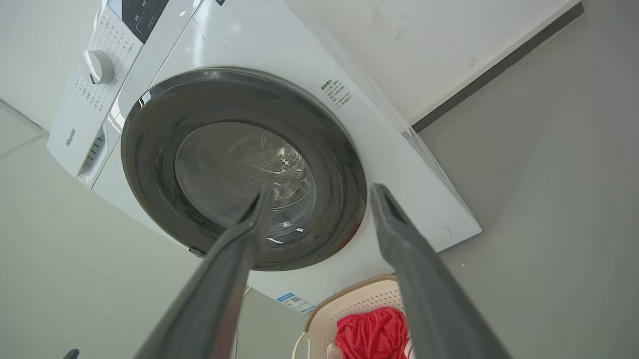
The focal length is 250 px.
Give me the direct distance from the surface at (x=43, y=91) to the door near (x=149, y=149).
A) 1087 millimetres
B) 2039 millimetres
Answer: A
I'm wondering how far the surface at (x=368, y=16) is from the surface at (x=566, y=58).
A) 639 millimetres
B) 1366 millimetres
Answer: A
Length of the straight line joining the surface at (x=150, y=145) and the surface at (x=502, y=171)?
A) 3232 millimetres
B) 1654 millimetres
C) 846 millimetres
D) 6317 millimetres
Answer: C
How far off is the surface at (x=405, y=65) from whoever took this picture?
A) 922 millimetres
B) 519 millimetres
Answer: A
Please tell me the depth of the surface at (x=368, y=16) as seen from the camera.
A) 845 millimetres
B) 405 millimetres
Answer: A
Work out which of the surface at (x=566, y=58) and the door near (x=149, y=149) is closer to the camera.
A) the surface at (x=566, y=58)
B) the door near (x=149, y=149)
Answer: B
